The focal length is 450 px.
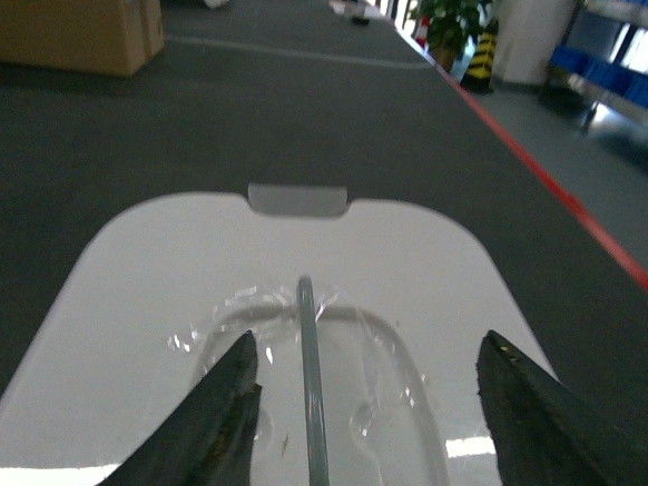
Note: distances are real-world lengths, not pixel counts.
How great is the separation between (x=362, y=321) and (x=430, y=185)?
0.552 metres

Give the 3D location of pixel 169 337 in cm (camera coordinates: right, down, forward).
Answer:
(-6.5, 4.0, 19.0)

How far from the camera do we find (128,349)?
18.2 cm

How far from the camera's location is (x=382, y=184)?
28.09 inches

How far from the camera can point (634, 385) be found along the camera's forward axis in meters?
0.428

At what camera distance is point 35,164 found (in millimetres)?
625

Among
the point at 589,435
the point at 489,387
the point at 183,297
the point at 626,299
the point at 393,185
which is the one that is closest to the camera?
the point at 589,435

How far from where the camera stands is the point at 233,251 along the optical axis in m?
0.223

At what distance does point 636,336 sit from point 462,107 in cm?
70.2

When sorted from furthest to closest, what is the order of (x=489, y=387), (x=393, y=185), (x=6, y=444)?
(x=393, y=185) > (x=6, y=444) > (x=489, y=387)

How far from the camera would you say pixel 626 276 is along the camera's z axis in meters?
0.582

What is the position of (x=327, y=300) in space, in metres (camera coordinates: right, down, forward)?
(0.002, 0.029, 0.225)

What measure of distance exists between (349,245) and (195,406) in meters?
0.164

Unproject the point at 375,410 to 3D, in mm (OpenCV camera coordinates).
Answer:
(20, 65, 171)

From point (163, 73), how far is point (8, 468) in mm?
975

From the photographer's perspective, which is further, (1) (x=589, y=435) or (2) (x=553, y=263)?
(2) (x=553, y=263)

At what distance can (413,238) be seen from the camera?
25.2 cm

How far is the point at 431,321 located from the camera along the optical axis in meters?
0.216

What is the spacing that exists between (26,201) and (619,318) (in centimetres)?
71.9

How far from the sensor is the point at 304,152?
768 mm

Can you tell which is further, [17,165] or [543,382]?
[17,165]

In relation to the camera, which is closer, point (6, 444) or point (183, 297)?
point (6, 444)

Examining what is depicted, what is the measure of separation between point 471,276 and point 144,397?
164 mm
